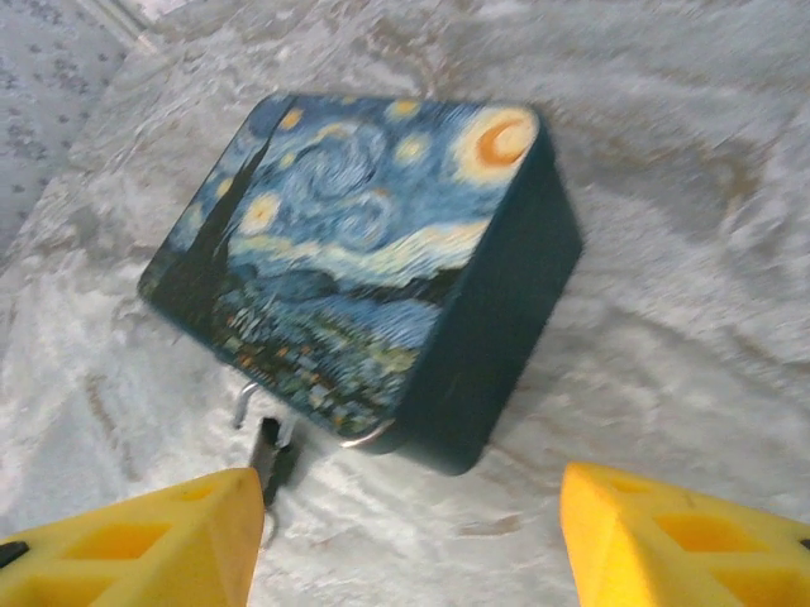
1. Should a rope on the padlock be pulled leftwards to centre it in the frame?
no
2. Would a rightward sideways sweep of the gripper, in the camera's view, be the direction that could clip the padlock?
no
